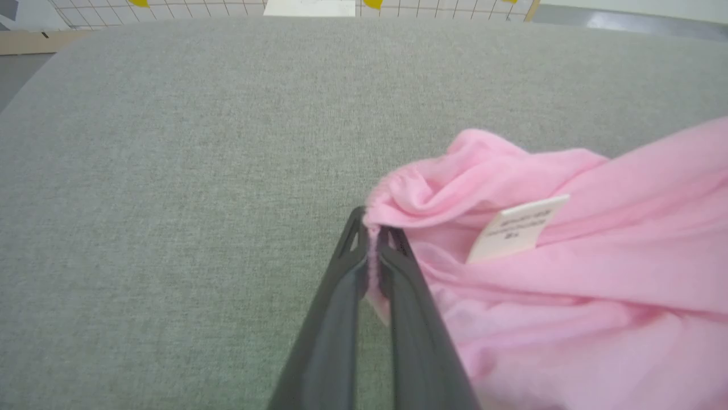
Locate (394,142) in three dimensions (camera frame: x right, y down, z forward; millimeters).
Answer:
(20, -32, 173)

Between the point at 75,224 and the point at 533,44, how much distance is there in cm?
35.5

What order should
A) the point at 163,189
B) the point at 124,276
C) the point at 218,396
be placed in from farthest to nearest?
the point at 163,189 → the point at 124,276 → the point at 218,396

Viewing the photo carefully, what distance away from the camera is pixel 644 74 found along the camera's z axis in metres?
0.22

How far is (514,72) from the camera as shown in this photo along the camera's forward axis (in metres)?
0.21

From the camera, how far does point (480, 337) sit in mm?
119

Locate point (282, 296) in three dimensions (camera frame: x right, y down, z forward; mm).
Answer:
(-36, 47, 128)

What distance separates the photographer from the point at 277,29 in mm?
243

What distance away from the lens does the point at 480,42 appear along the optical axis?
9.35 inches

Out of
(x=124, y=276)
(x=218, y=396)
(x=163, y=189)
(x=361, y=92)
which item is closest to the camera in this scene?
(x=218, y=396)

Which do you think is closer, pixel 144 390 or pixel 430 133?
pixel 144 390

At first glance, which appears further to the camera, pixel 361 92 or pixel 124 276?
pixel 361 92

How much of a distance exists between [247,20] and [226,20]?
1.9 cm

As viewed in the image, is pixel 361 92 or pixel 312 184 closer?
pixel 312 184

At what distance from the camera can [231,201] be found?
15.1 cm

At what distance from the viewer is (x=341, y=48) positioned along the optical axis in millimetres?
226

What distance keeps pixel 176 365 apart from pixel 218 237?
0.189 ft

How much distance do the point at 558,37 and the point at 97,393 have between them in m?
0.40

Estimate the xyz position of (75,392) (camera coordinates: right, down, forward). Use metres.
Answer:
(-0.122, 0.085, 0.109)

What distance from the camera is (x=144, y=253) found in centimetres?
13.8

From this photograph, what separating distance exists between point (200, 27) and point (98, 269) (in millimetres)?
222

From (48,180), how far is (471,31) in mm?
339

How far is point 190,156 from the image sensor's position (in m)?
0.17
